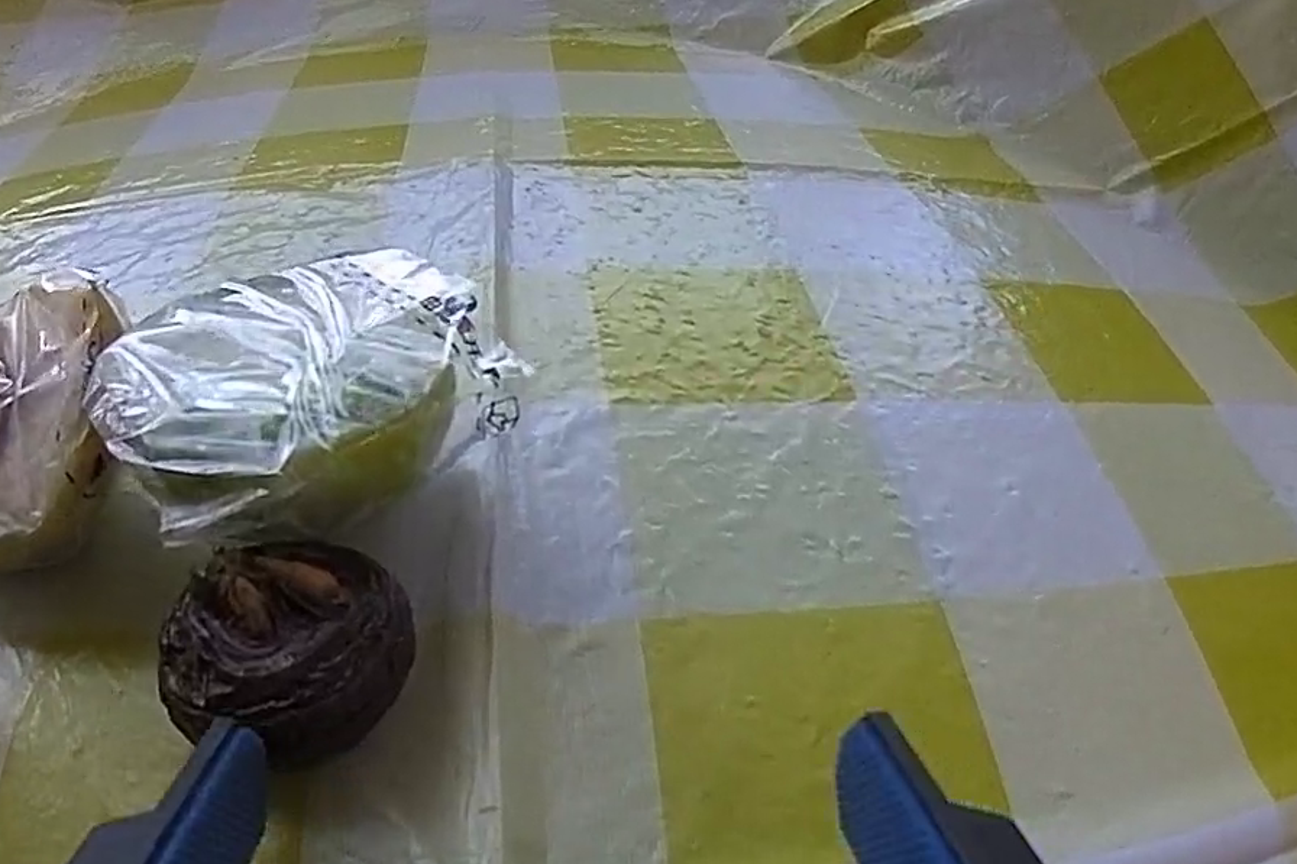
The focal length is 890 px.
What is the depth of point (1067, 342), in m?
0.213
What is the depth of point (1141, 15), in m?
0.256
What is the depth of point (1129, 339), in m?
0.216
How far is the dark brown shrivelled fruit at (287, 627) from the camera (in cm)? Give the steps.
True size ≈ 3.4 cm
Opposite edges: (287, 541), (287, 766)
Size in pixels = 766 - 541 = 225 px
Distance = focal length · true size / size in pixels = 890 · 3.4 / 225 = 13.4 cm
